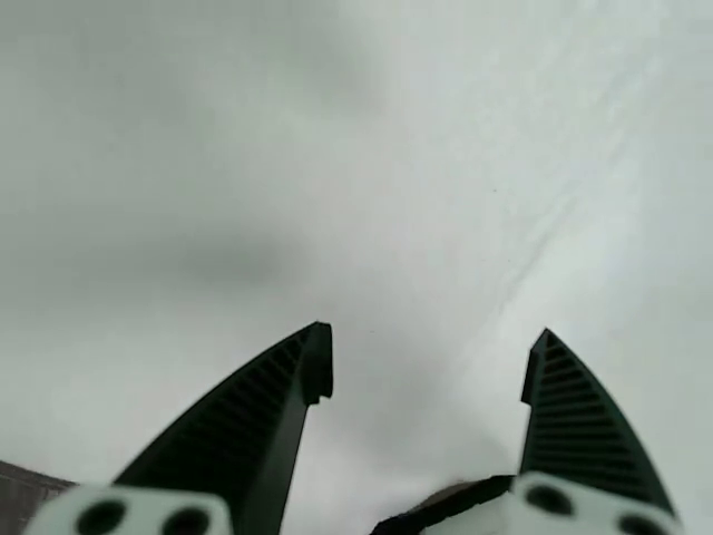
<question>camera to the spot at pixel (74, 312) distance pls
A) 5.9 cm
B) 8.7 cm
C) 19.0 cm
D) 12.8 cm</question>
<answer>C</answer>
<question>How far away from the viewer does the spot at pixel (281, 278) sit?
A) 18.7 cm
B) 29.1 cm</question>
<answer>A</answer>
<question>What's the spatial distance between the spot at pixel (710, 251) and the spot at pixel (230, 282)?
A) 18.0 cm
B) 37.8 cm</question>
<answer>A</answer>
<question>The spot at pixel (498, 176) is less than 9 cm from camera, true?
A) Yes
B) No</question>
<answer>B</answer>
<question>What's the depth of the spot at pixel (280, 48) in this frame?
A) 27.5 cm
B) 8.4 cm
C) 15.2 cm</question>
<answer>C</answer>
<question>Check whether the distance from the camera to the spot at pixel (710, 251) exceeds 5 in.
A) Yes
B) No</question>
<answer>A</answer>
